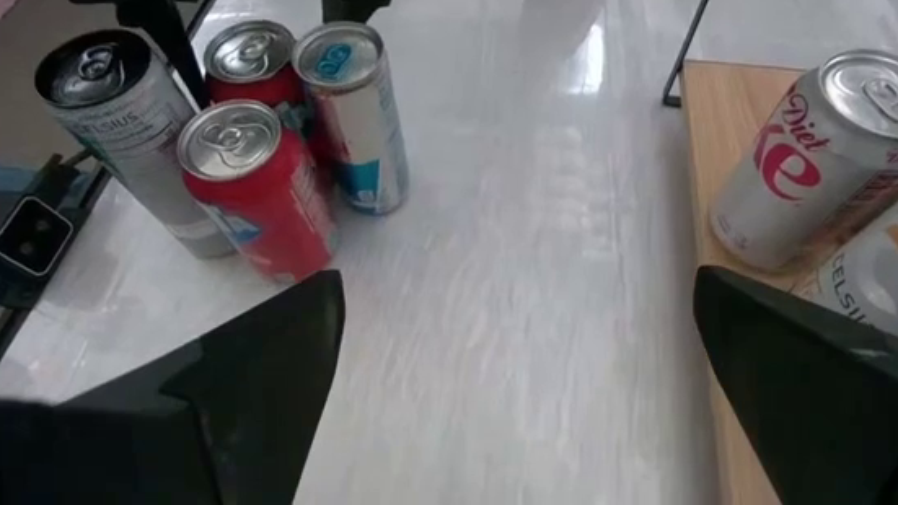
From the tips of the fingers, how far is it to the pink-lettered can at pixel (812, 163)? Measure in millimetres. 200
